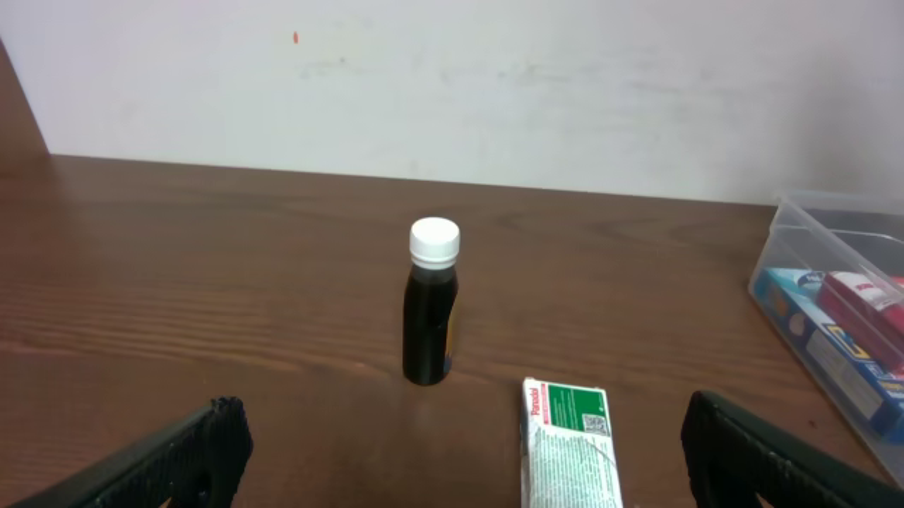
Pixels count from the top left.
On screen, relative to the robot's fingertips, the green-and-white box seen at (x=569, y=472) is lower.
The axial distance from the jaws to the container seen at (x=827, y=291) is 0.226 metres.
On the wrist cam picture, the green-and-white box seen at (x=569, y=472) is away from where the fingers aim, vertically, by 0.130 metres down.
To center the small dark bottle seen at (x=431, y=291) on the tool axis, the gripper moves 0.014 metres left and 0.071 metres down.
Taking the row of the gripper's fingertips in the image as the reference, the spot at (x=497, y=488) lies below it.
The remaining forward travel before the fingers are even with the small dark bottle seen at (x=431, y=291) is 0.171 metres.
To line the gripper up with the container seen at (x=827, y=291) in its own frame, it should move 0.281 metres right and 0.104 metres down.
